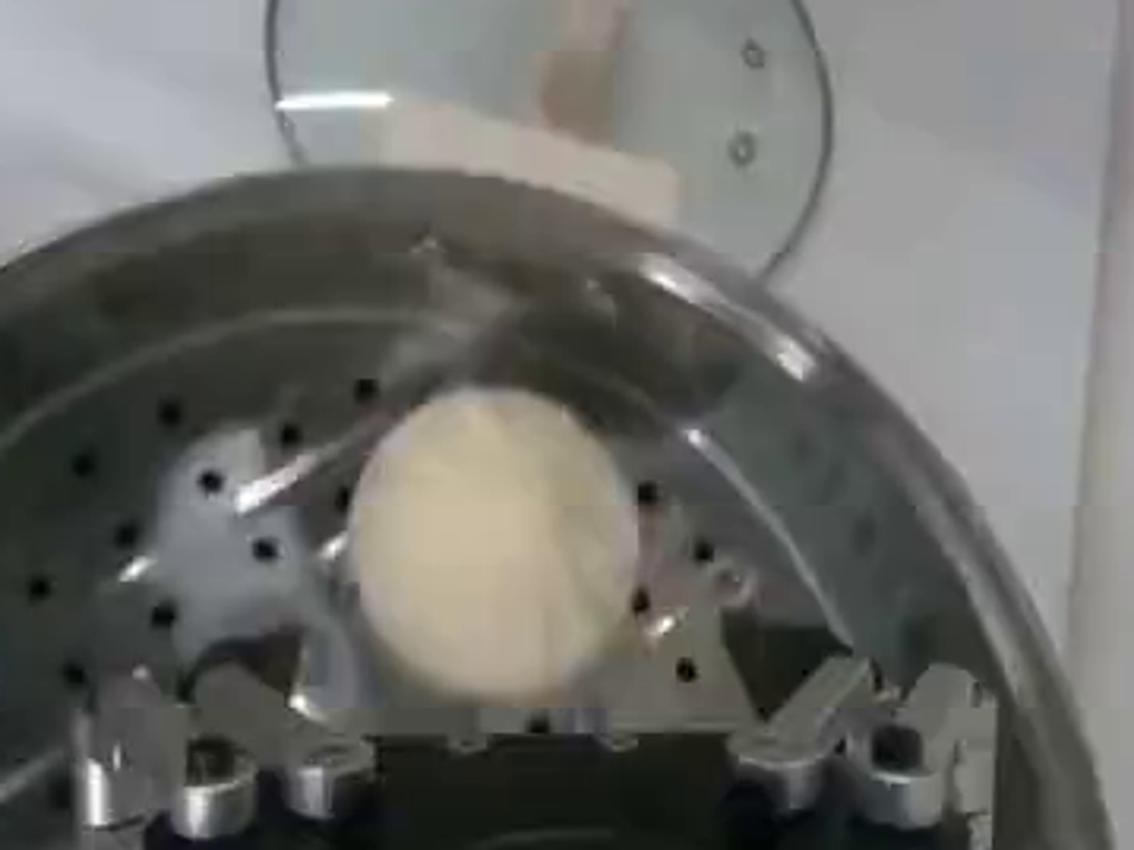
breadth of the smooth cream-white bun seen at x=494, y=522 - 2.7 in.
